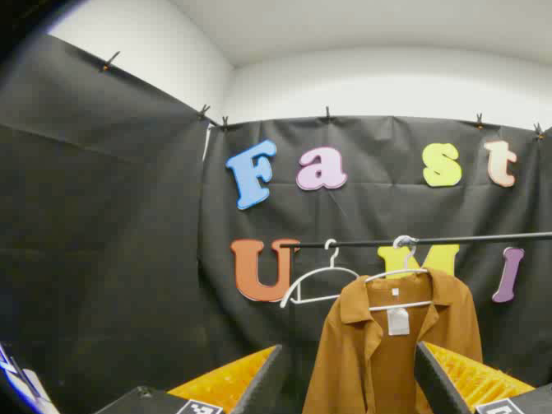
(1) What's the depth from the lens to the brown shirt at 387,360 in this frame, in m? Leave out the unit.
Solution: 0.478
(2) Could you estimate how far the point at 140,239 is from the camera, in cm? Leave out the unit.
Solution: 88.5
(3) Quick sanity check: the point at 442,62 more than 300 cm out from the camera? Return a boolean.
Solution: false
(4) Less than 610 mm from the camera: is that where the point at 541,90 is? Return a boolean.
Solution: false
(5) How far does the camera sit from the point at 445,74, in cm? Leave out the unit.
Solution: 136.3
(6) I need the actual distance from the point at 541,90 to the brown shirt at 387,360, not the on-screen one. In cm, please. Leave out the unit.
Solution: 203.0
